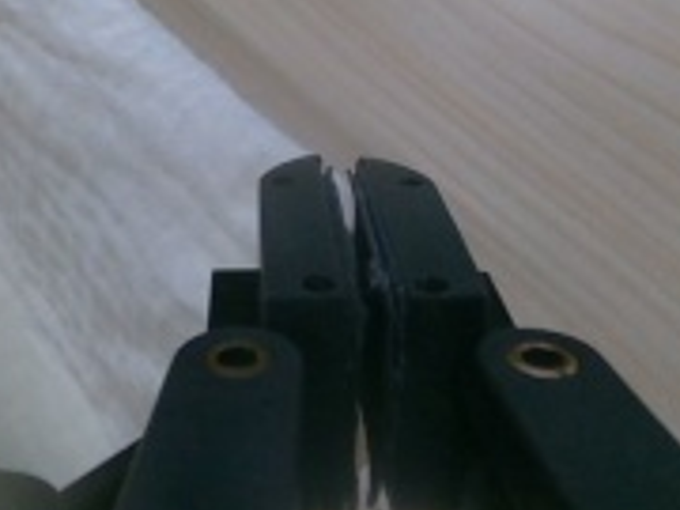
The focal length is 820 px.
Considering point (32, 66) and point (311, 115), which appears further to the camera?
point (311, 115)

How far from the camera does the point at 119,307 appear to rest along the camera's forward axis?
165 millimetres

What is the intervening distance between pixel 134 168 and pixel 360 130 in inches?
2.74

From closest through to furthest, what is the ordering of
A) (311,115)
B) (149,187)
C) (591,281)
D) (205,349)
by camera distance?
(205,349) → (149,187) → (591,281) → (311,115)

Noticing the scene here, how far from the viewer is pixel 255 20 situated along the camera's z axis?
0.234 m

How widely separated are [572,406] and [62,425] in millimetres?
128

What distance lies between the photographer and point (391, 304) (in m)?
0.078

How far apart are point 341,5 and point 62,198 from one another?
10.6 cm

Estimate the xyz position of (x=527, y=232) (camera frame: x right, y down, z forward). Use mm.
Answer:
(43, -6, 195)

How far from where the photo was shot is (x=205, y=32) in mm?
232

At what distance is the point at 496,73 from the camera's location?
22.0 cm

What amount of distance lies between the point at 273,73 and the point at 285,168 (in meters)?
0.129

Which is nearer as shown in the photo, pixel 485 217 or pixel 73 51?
pixel 73 51

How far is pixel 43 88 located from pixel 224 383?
12.8 cm

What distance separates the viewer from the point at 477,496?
2.96 inches

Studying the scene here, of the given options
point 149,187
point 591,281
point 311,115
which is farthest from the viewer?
point 311,115

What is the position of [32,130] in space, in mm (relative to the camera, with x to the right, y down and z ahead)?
(-69, -28, 176)

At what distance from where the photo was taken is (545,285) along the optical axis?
0.188m

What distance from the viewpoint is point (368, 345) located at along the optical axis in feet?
0.271

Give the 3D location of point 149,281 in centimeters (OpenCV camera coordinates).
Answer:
(-3.7, 0.5, 15.8)

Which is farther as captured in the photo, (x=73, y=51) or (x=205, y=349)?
(x=73, y=51)

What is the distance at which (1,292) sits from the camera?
0.182m

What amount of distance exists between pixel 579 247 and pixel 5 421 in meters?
0.131
